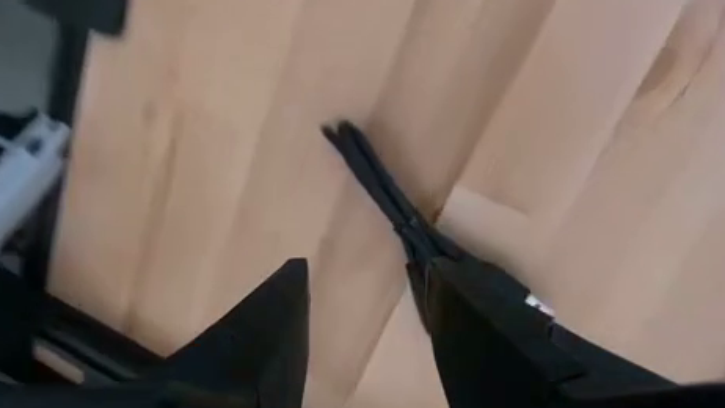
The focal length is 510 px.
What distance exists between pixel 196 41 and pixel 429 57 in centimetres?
10.6

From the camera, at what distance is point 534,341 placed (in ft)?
0.232

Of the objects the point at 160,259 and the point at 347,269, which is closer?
the point at 347,269

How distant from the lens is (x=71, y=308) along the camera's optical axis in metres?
0.289

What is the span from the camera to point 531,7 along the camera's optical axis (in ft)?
0.640

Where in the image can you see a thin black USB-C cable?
(380, 195)

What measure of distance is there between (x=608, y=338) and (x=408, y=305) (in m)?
0.085

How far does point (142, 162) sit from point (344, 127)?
11.2 centimetres

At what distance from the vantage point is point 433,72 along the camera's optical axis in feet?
0.686

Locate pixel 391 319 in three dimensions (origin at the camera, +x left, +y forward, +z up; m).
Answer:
(-0.013, 0.245, -0.055)

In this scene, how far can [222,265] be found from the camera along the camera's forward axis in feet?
0.846

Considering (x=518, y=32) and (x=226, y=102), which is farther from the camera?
(x=226, y=102)

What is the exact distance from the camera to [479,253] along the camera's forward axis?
0.743ft

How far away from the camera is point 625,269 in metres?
0.215

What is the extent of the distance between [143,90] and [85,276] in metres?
0.118

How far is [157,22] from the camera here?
0.229m

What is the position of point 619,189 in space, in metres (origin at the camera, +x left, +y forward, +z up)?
(-0.101, 0.207, 0.006)
